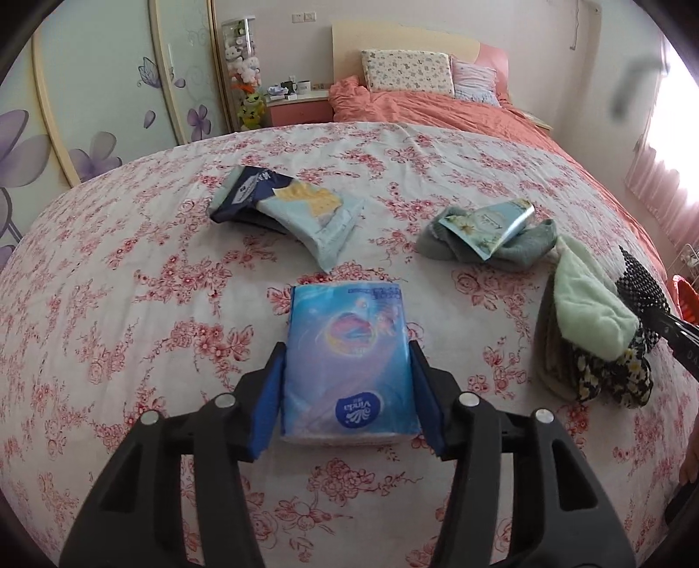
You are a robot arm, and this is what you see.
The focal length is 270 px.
**For my lab report, what is the width of the blue tissue pack at (348,379)?**
Approx. 5.0 centimeters

